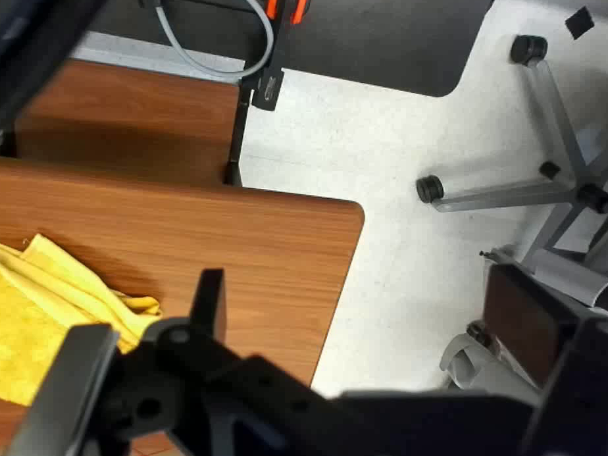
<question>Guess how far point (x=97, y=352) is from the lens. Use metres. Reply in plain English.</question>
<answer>From where the picture was taken, point (x=97, y=352) is about 0.102 m away.</answer>
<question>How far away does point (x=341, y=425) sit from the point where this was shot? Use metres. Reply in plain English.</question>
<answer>Seen from the camera, point (x=341, y=425) lies at a depth of 0.078 m.</answer>
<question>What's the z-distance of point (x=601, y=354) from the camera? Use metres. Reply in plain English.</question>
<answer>The camera sees point (x=601, y=354) at a depth of 0.108 m.</answer>
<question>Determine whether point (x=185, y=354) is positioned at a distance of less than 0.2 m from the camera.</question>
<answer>yes</answer>
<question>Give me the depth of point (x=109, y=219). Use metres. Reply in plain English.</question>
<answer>The camera is separated from point (x=109, y=219) by 0.399 m.</answer>
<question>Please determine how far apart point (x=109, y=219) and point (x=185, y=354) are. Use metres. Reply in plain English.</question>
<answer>The segment joining point (x=109, y=219) and point (x=185, y=354) has a length of 0.327 m.</answer>
